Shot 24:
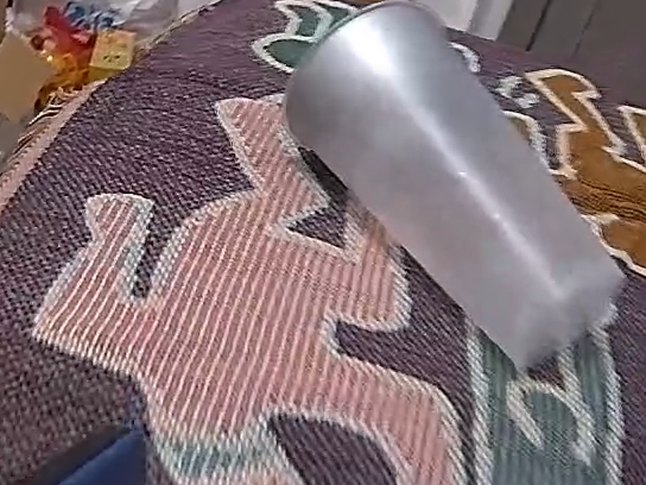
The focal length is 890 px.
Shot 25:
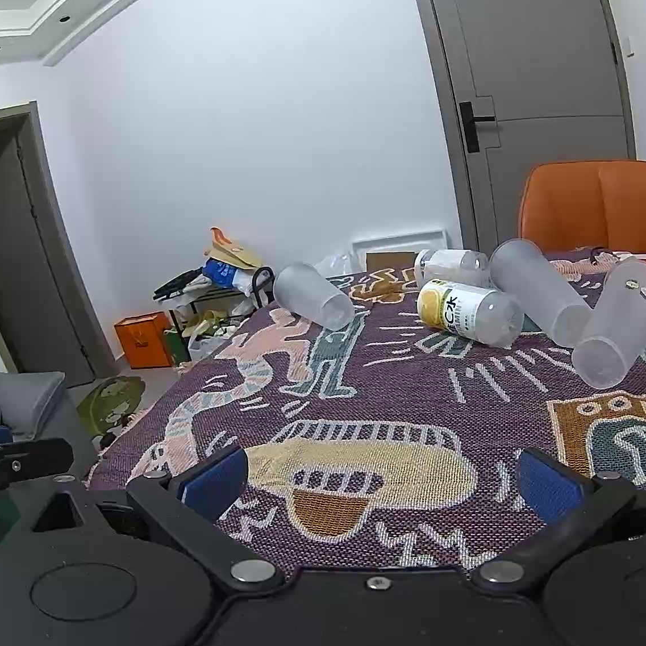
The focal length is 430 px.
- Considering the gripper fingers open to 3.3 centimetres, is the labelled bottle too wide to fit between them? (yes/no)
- yes
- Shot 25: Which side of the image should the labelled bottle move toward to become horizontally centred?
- left
